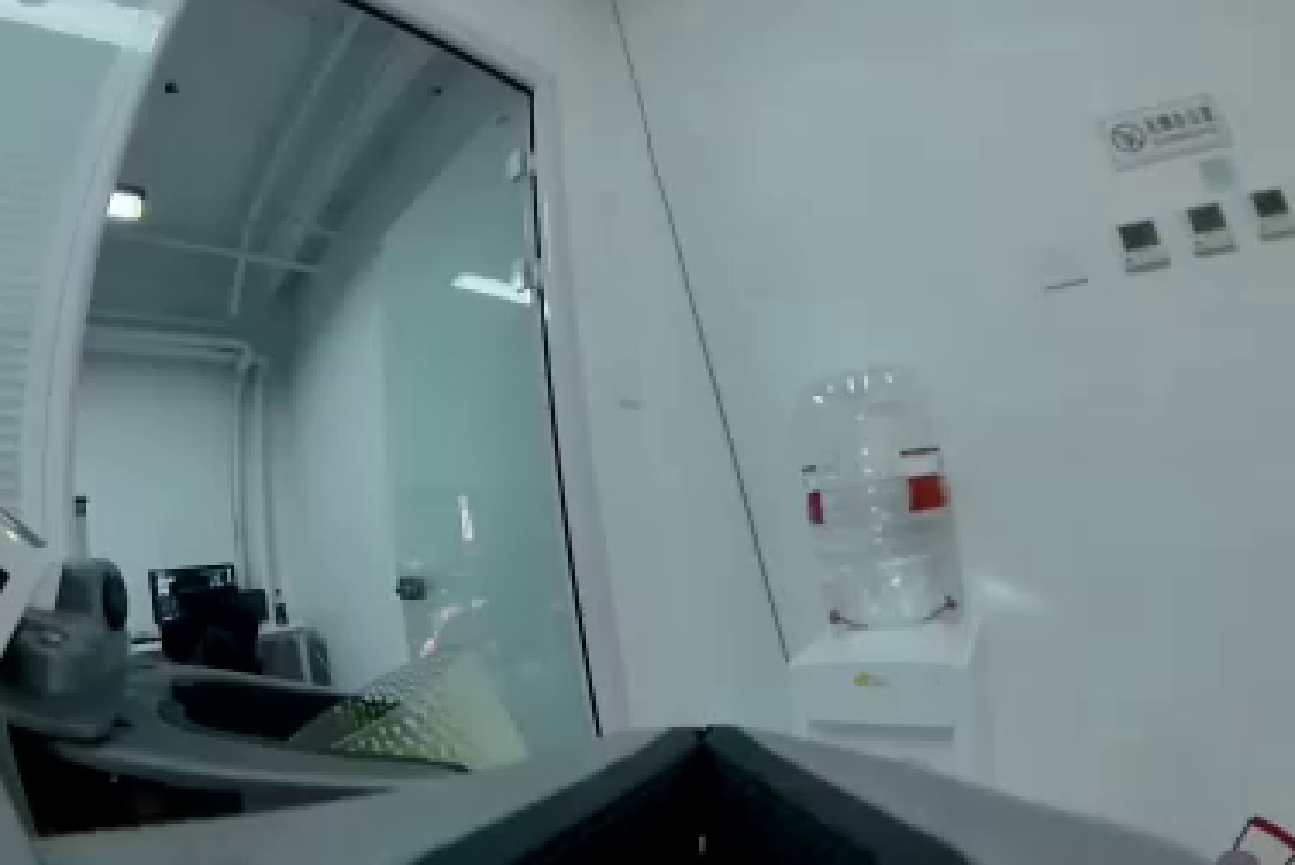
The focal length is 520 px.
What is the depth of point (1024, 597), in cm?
88.8
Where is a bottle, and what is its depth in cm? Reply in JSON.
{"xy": [876, 480], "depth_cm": 81.9}
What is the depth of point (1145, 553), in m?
0.77
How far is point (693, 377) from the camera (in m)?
1.28
